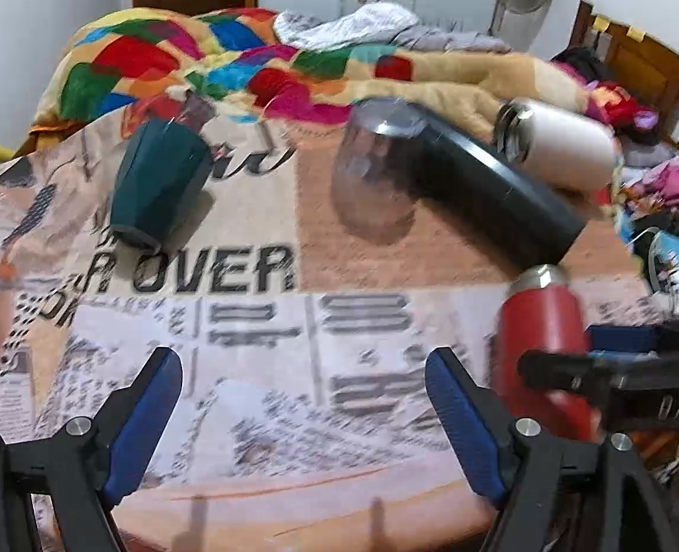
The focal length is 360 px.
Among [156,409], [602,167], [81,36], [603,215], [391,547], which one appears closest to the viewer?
[156,409]

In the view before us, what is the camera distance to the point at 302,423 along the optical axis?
0.615 ft

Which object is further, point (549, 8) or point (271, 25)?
point (549, 8)

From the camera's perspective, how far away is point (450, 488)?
0.560ft

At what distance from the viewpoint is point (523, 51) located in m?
1.602

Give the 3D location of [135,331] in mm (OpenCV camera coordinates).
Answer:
(-132, 38, 208)

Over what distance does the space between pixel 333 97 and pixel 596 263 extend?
51.6cm

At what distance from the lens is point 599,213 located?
335 mm

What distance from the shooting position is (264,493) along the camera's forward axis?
0.162 meters

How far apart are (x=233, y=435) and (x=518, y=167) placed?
0.909 feet

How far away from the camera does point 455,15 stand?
5.482 feet

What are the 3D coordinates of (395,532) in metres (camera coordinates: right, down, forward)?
(0.033, 0.135, 0.155)

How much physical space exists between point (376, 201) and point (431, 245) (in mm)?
55

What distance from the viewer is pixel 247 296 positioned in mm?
234

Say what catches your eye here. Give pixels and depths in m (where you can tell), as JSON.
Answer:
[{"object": "wooden headboard", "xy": [657, 72]}, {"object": "colourful blanket", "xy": [197, 60], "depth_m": 0.632}, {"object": "green cup", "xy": [159, 184], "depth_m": 0.219}]

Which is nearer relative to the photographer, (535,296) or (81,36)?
(535,296)

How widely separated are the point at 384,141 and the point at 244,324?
0.151m

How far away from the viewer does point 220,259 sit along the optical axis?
25.0 centimetres
